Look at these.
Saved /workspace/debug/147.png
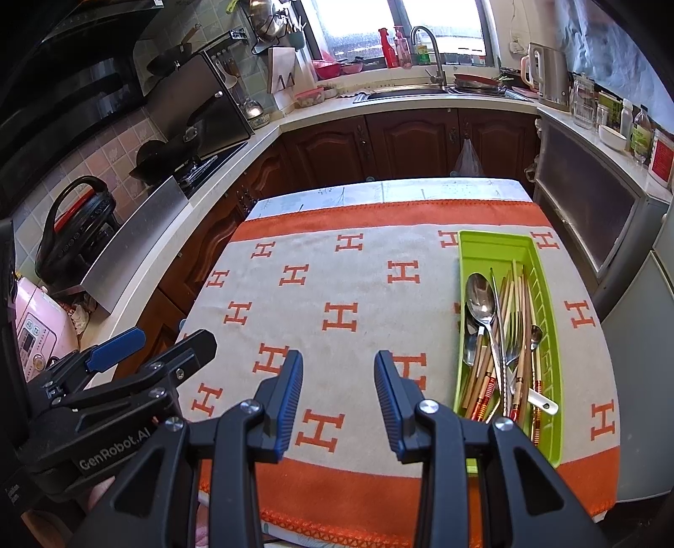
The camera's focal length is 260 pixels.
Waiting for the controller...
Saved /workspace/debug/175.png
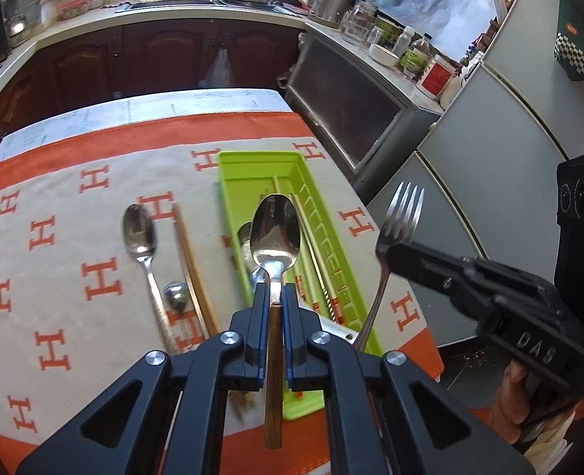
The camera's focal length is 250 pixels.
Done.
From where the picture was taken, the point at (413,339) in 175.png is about 29.6cm away.
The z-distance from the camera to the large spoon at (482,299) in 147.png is 27.6cm.
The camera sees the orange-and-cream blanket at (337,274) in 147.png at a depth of 39.7cm.
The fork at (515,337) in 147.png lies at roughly 24.2cm from the camera.
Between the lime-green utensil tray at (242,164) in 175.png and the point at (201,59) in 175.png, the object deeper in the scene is the point at (201,59) in 175.png.
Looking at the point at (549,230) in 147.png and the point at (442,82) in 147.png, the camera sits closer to the point at (549,230) in 147.png.
